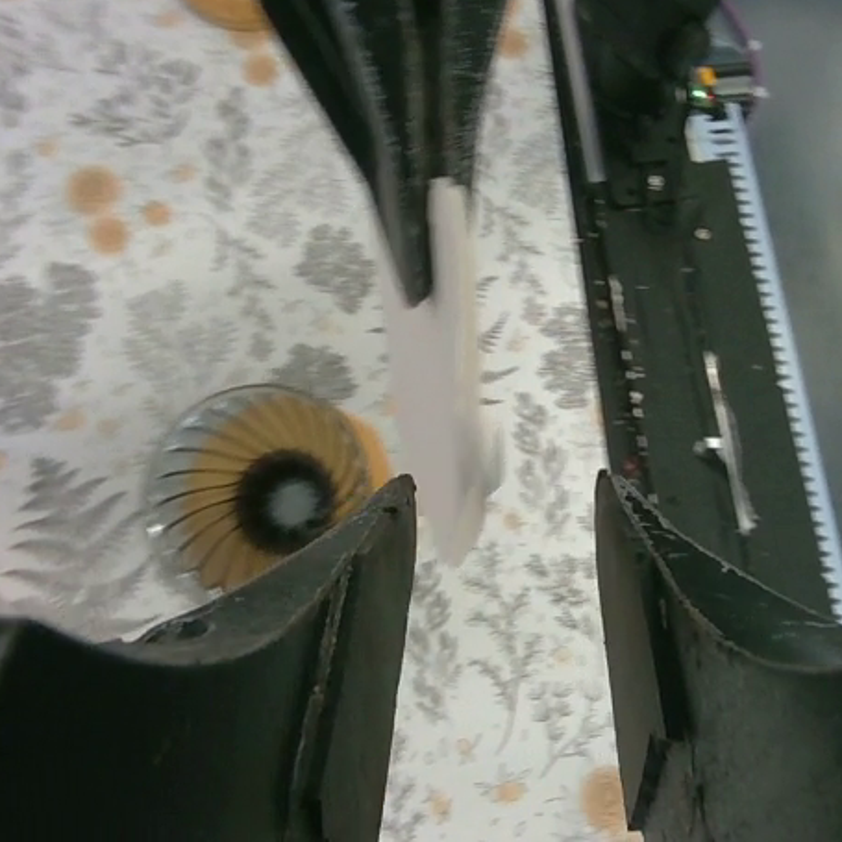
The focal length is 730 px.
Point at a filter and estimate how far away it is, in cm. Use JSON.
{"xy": [265, 467], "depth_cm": 40.9}
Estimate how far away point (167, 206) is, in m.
0.55
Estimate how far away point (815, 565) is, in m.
0.51
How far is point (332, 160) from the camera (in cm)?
56.3
